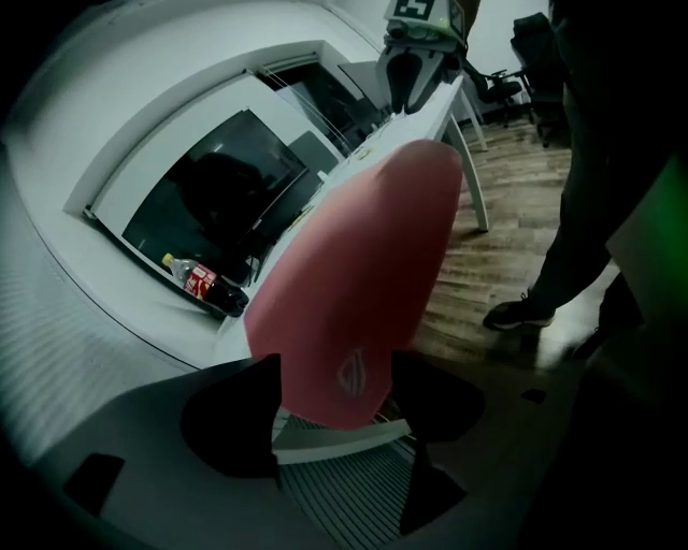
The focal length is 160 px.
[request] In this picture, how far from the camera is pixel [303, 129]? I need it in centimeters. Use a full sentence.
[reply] Pixel [303, 129] has a depth from the camera of 85.3 cm.
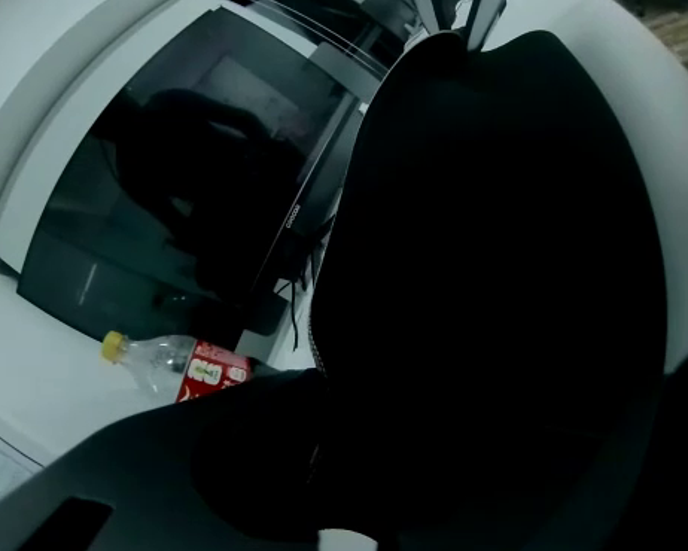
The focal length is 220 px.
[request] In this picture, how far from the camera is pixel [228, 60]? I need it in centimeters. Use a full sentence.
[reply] Pixel [228, 60] has a depth from the camera of 26.1 cm.
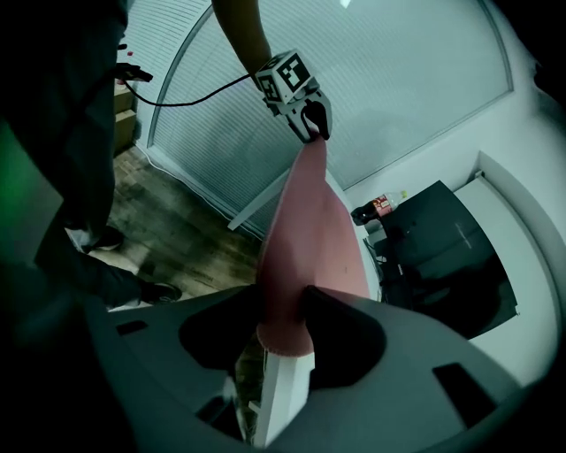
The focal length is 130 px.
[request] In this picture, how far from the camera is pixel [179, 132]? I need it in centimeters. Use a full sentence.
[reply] Pixel [179, 132] has a depth from the camera of 59.2 cm.
